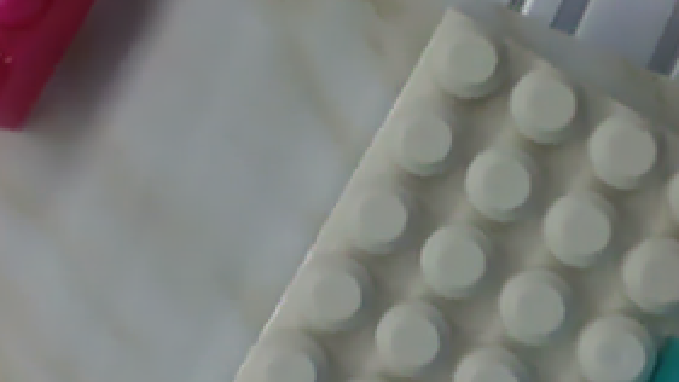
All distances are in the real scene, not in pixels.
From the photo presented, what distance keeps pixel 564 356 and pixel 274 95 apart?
0.145m

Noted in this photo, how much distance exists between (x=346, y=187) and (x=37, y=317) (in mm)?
132

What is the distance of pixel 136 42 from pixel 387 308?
0.465 ft

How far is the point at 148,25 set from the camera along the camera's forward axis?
0.421 m

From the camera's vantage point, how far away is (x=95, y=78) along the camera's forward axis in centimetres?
42.2

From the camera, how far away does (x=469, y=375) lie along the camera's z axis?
38.2 centimetres

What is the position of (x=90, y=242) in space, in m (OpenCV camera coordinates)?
(-0.096, 0.020, 0.423)

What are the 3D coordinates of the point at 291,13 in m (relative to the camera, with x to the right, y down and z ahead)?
(-0.019, -0.069, 0.419)

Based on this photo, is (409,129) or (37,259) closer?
(409,129)

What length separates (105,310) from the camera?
42.3 centimetres

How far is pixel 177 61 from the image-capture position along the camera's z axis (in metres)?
0.421

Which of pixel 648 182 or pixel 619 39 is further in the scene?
pixel 619 39

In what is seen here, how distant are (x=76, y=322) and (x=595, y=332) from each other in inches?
7.67

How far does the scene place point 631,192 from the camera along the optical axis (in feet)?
1.261

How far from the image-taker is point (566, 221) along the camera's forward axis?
0.379 m

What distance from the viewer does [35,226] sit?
1.388 ft

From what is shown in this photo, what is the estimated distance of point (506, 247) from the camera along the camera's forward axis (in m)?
0.386

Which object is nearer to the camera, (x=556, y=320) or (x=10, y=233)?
(x=556, y=320)

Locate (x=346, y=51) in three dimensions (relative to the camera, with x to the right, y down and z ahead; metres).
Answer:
(0.003, -0.054, 0.419)

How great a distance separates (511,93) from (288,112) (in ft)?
0.289

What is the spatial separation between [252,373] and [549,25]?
17.3cm
